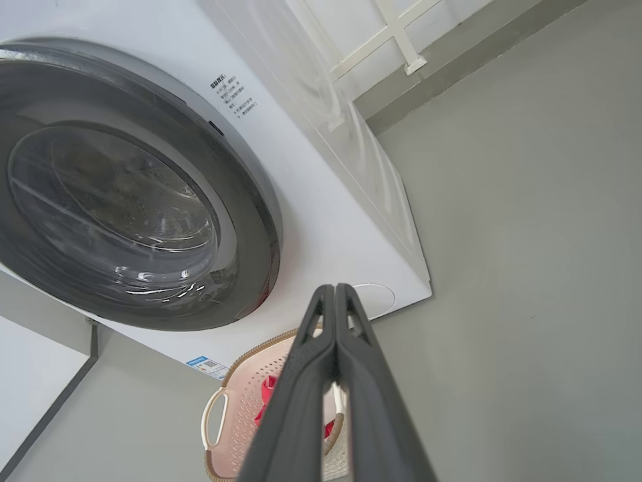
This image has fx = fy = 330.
The camera is separated from point <517, 29> by 86 cm.
The camera is separated from point <114, 228> by 52 cm.
The camera is separated from point <407, 82> by 100 cm.
The camera is separated from point <162, 383> by 102 cm.
The camera is separated from point <501, 424> by 38 cm.
The camera is separated from point <326, 30> by 101 cm.
